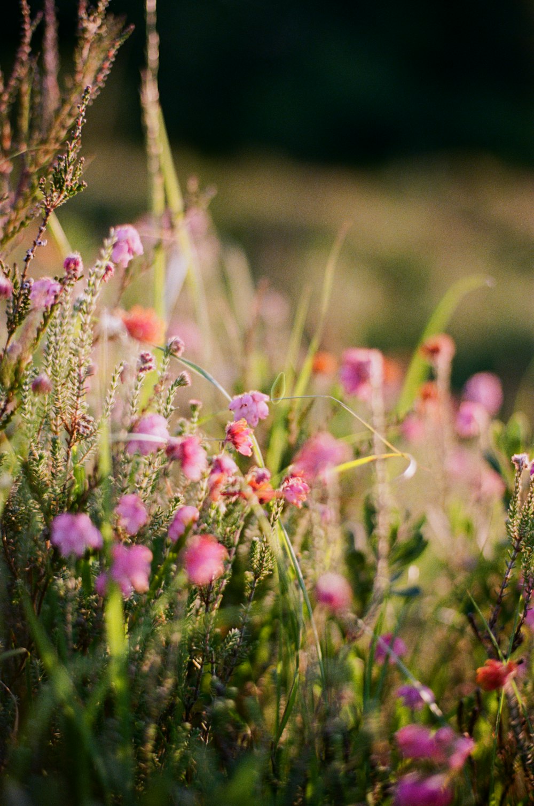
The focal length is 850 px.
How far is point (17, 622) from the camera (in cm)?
34.9
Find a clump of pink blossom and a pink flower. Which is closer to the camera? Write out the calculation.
Clump of pink blossom: pixel (75, 534), depth ≈ 30.5 cm
Pink flower: pixel (320, 455), depth ≈ 38.5 cm
Compare the depths: 30.5 < 38.5
Answer: clump of pink blossom
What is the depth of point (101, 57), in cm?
35.2
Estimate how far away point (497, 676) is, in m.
0.324
